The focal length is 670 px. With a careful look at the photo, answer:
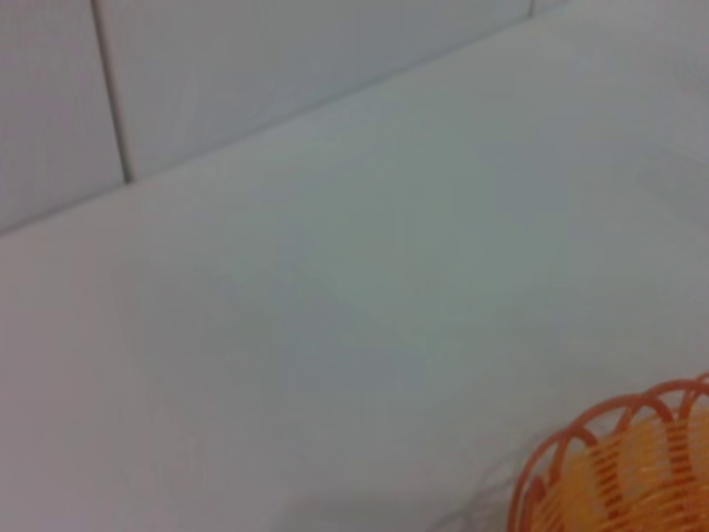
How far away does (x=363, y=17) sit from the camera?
1.446 ft

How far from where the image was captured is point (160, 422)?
27.0cm

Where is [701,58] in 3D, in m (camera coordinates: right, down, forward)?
(0.287, -0.171, 0.551)

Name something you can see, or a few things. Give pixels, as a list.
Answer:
- basket (620, 467)

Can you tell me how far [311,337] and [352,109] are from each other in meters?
0.209

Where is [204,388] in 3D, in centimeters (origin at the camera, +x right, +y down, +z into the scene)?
(-6.0, 5.0, 28.3)

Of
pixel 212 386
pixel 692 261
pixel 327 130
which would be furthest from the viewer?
pixel 327 130

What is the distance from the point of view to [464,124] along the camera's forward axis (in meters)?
0.454

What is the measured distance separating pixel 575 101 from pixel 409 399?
29.8 cm

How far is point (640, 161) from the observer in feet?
1.415

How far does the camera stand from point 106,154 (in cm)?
36.1

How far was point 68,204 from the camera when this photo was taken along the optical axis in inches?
14.24

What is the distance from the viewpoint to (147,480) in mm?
251

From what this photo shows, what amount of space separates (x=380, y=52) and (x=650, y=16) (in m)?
0.294

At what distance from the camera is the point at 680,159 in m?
0.435

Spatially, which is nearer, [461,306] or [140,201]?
[461,306]

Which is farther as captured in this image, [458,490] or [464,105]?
[464,105]

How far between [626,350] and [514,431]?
0.247 ft
